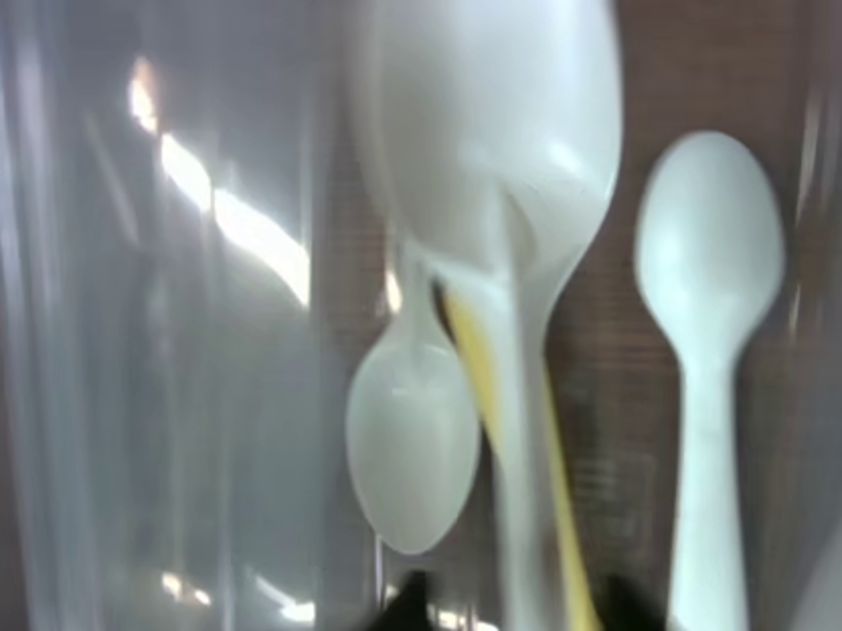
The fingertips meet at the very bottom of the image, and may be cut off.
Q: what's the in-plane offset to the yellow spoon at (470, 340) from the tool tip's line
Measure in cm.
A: 1.3 centimetres left, 0.3 centimetres up
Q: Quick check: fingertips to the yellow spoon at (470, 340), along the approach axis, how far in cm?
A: 9.1 centimetres
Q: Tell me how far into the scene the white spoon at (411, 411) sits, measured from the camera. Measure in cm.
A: 18.7 centimetres
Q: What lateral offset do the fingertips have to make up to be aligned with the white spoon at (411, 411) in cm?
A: 3.0 centimetres left
